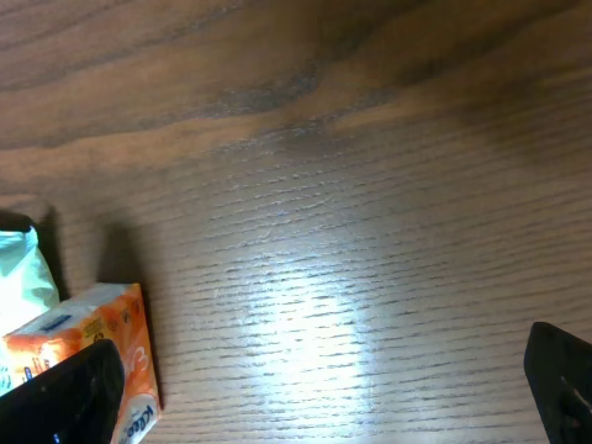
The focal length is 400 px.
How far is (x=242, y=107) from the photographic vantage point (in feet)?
0.52

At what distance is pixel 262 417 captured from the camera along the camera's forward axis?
0.639 feet

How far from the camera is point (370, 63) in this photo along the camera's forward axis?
14.4cm

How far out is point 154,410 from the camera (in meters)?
0.20

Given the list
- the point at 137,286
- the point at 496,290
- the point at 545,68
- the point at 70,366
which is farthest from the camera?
the point at 137,286

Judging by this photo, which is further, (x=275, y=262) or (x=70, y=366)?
(x=275, y=262)

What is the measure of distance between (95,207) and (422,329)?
0.15 meters

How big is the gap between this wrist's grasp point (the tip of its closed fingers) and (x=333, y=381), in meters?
0.10

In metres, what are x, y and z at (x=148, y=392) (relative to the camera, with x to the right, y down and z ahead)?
(-0.069, 0.080, 0.190)

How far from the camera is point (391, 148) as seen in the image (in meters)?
0.15

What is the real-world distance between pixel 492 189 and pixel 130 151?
14.7 centimetres

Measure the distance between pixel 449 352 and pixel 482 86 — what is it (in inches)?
4.21

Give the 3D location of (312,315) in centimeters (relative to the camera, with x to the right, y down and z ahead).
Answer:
(0.7, 4.1, 17.5)

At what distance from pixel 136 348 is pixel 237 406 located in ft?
0.18

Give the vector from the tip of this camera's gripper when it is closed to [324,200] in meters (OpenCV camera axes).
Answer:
(0.008, -0.043, 0.066)

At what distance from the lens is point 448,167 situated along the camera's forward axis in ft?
0.48

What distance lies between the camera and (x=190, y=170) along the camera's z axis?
16.9 centimetres

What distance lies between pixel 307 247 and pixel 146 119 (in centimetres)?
8.5

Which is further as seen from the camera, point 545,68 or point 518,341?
point 518,341

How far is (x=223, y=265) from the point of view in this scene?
17.7 cm

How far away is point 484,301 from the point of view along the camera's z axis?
0.519 ft

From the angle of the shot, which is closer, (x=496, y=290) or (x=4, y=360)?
(x=496, y=290)

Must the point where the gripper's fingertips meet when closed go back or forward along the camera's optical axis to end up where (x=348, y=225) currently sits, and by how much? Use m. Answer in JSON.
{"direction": "forward", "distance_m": 0.066}

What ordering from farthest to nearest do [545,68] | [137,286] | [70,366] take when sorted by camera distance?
1. [137,286]
2. [545,68]
3. [70,366]

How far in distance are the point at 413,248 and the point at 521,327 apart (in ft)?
0.18

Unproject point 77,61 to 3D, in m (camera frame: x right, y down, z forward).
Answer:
(-0.090, -0.066, 0.167)

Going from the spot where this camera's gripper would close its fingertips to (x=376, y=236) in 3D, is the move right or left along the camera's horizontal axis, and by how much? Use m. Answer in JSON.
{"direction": "right", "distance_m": 0.029}
